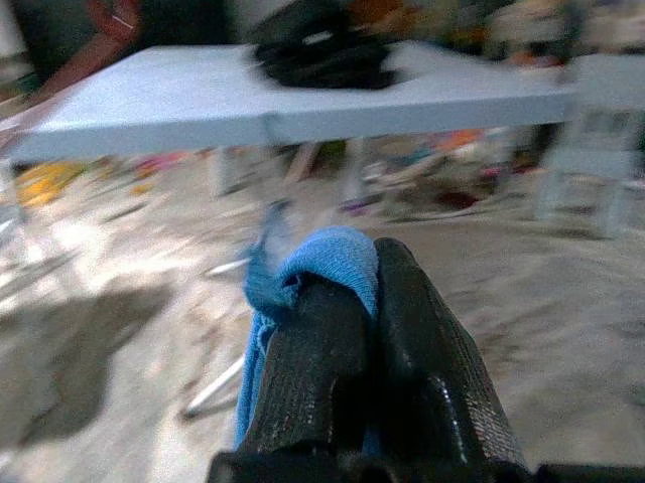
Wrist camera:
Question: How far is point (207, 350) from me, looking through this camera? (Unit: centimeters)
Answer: Roughly 109.7 centimetres.

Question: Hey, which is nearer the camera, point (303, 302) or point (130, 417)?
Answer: Point (303, 302).

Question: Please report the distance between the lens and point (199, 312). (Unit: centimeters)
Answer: Roughly 122.0 centimetres.

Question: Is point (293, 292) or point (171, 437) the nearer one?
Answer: Point (293, 292).

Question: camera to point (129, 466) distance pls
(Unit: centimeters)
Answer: Roughly 84.2 centimetres.

